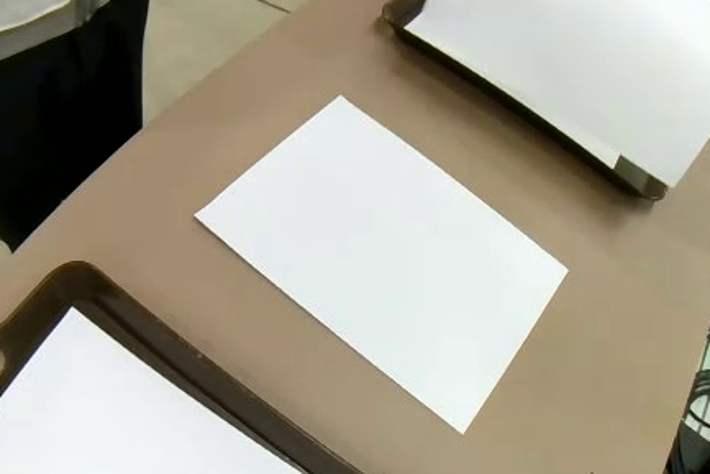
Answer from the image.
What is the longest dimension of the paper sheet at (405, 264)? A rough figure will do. Somewhere around 29 centimeters.
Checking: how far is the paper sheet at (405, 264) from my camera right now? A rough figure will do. Roughly 53 centimeters from the viewpoint.
